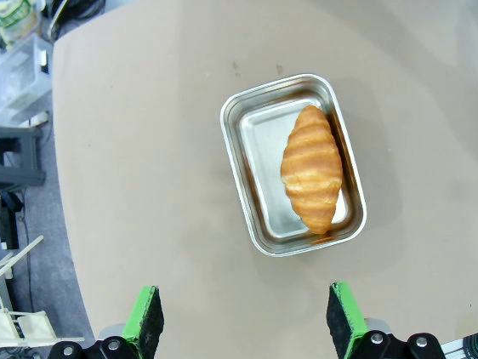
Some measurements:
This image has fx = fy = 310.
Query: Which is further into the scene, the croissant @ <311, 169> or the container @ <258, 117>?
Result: It would be the container.
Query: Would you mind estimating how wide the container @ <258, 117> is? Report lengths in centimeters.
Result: 12.8 centimeters or so.
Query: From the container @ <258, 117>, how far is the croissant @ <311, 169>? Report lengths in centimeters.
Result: It's about 10.2 centimeters.
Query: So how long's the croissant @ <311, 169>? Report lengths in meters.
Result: Maybe 0.147 meters.
